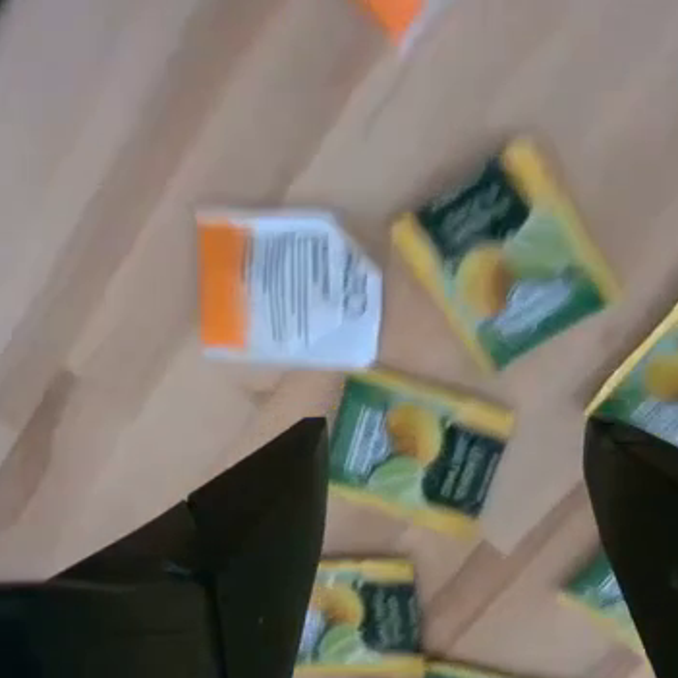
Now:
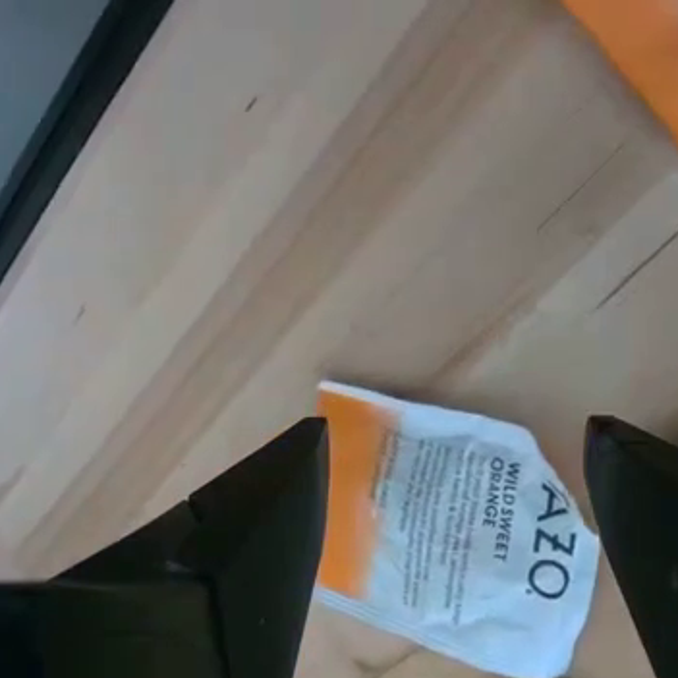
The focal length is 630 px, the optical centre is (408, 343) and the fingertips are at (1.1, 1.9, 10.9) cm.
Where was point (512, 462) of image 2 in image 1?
[324, 239]
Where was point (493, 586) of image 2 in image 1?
[324, 316]
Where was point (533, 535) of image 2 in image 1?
[342, 281]
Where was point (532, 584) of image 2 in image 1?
[346, 309]
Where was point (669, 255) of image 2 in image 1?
[393, 99]
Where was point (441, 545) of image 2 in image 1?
[290, 298]
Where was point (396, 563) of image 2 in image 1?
[264, 316]
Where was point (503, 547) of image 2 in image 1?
[326, 292]
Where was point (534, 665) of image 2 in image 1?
[358, 353]
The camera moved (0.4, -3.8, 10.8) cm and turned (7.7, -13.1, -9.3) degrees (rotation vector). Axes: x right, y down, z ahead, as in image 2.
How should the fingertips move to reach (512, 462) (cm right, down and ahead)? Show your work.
In image 1: (324, 239)
Lens distortion: small
Without the rotation = (324, 239) rotated by (-7.7, 13.1, 9.3) degrees = (479, 324)
Parallax in y = 324 - 462 = -138 px
Pixels from centre = 324 - 343 = -19 px
Depth = (focal length × move down - pixels from centre × move ahead) / parallax = (630 × (-3.8) - (-19) × 10.8) / (-138) = (-2394 - (-205.2)) / (-138) = -2188.8 / (-138) = 15.9 cm
Right of the camera = (x - centre x) × depth / focal length = (512 - 408) × 15.9 / 630 = 2.6 cm
Down from the camera = (y - centre y) × depth / focal length = (462 - 343) × 15.9 / 630 = 3.0 cm
From the fingertips = (right, down, depth) - fingertips = (2.6, 3.0, 15.9) - (1.1, 1.9, 10.9) = (1.5, 1.1, 5.0) cm
Between the fingers? no
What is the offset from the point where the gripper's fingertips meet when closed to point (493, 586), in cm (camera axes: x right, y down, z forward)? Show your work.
In image 1: (324, 316)
Lens distortion: small
Without the rotation = (324, 316) rotated by (-7.7, 13.1, 9.3) degrees = (467, 399)
Parallax in y = 399 - 586 = -187 px
Pixels from centre = 399 - 343 = 56 px
Depth = (focal length × move down - pixels from centre × move ahead) / parallax = (630 × (-3.8) - 56 × 10.8) / (-187) = (-2394 - 604.8) / (-187) = -2998.8 / (-187) = 16.0 cm
Right of the camera = (x - centre x) × depth / focal length = (493 - 408) × 16.0 / 630 = 2.2 cm
Down from the camera = (y - centre y) × depth / focal length = (586 - 343) × 16.0 / 630 = 6.2 cm
From the fingertips = (right, down, depth) - fingertips = (2.2, 6.2, 16.0) - (1.1, 1.9, 10.9) = (1.1, 4.3, 5.1) cm
Between the fingers? no
